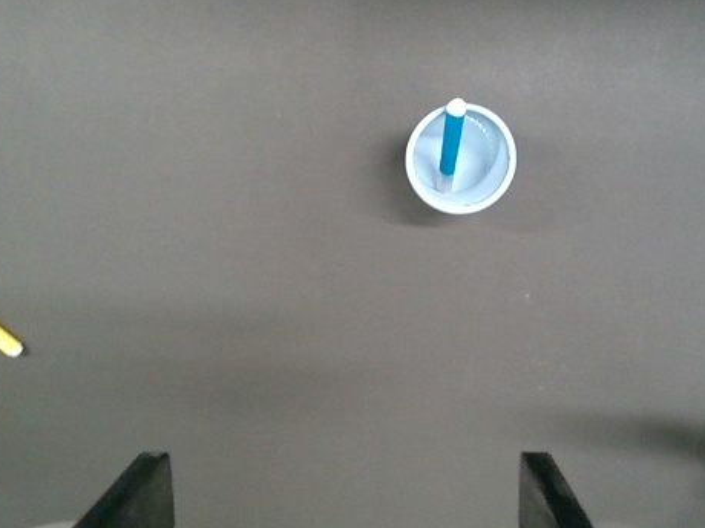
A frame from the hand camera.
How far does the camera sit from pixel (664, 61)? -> 0.546 metres
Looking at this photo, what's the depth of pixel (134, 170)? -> 0.612 metres
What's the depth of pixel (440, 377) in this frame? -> 0.625 metres
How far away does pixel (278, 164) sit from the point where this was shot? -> 0.597 metres
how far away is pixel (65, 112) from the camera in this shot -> 0.606 metres
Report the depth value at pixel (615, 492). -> 0.632 metres
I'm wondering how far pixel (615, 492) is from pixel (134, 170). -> 0.615 metres
